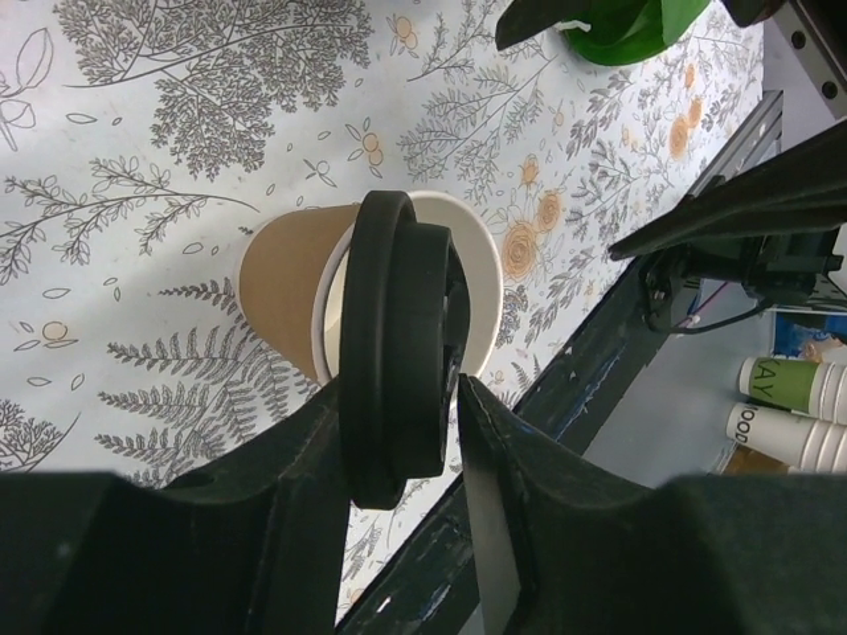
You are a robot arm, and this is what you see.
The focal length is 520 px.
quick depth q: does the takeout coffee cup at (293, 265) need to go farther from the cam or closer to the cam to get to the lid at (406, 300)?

Closer.

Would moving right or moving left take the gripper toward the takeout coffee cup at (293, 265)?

Left.

